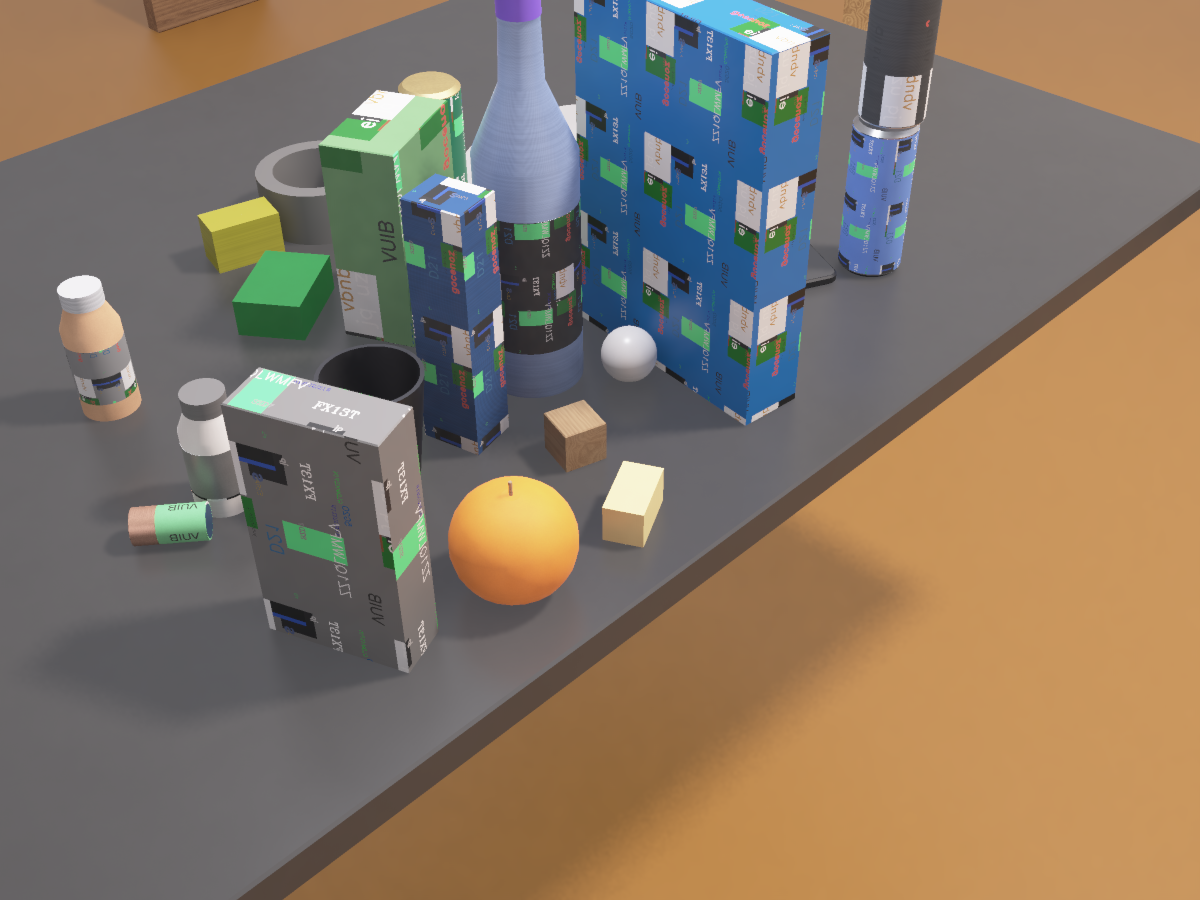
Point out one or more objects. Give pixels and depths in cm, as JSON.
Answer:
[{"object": "bottle", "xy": [97, 351], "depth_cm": 101.1}, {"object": "ball", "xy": [629, 353], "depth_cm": 105.2}]

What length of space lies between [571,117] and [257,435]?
2.355 feet

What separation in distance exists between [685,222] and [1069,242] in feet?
1.408

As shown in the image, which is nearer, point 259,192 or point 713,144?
point 713,144

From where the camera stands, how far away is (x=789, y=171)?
36.40 inches

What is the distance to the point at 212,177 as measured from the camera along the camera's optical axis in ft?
4.412

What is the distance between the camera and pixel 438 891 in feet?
4.953

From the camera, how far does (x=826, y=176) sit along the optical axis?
1.336 meters

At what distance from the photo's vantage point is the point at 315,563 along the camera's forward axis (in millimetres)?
823

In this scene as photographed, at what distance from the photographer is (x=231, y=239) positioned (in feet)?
3.930

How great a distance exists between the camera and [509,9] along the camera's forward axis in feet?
2.960

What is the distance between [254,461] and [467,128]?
0.716 metres

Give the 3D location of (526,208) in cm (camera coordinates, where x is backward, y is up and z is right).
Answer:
(-96.5, 16.5, -5.0)

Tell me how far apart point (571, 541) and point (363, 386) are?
0.666ft

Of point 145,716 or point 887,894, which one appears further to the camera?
point 887,894

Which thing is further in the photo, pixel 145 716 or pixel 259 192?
pixel 259 192

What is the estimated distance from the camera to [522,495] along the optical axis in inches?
33.99

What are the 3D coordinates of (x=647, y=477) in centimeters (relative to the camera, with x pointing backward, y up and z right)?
(-94.9, -1.8, 3.2)
